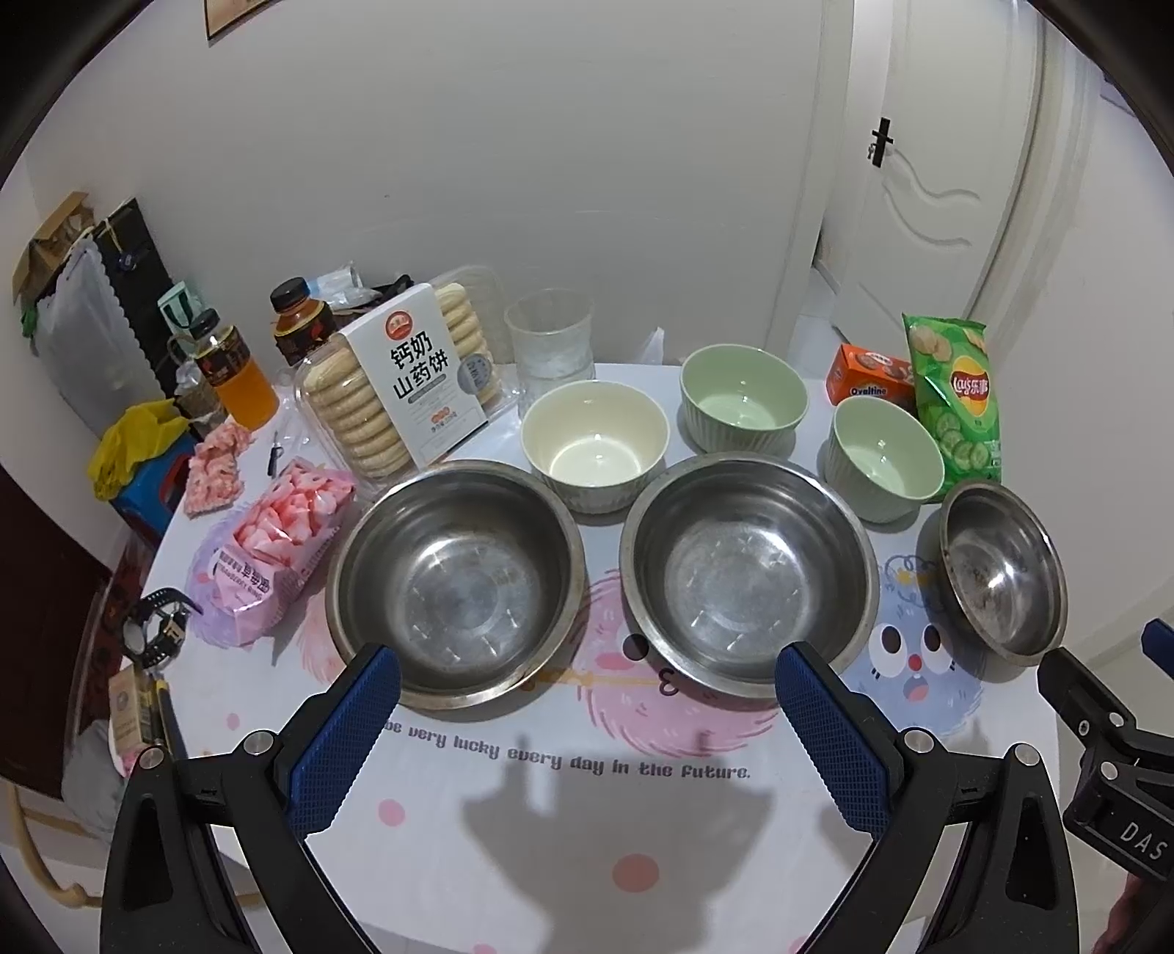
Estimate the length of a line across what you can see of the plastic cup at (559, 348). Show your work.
Physical size ≈ 6.4 cm
Edges: (513, 356), (590, 344)
Size in the image = √((590 − 513)² + (356 − 344)²) = 78 px
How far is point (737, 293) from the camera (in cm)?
94.2
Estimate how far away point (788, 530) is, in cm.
33.7
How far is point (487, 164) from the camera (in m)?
0.70
